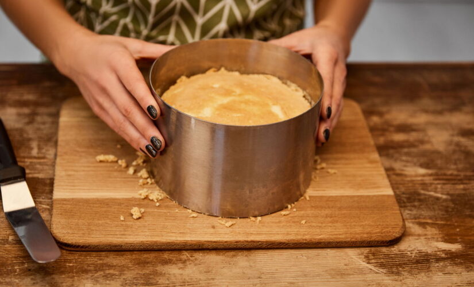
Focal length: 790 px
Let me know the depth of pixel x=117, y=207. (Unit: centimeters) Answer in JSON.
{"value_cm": 83.1}
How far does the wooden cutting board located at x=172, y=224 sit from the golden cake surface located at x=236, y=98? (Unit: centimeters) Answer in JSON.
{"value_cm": 15.6}
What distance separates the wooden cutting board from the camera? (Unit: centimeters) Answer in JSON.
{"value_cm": 81.7}
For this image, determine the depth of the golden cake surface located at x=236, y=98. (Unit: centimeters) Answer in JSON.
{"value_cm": 86.6}
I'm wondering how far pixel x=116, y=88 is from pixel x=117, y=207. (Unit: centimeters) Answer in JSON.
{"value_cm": 12.5}
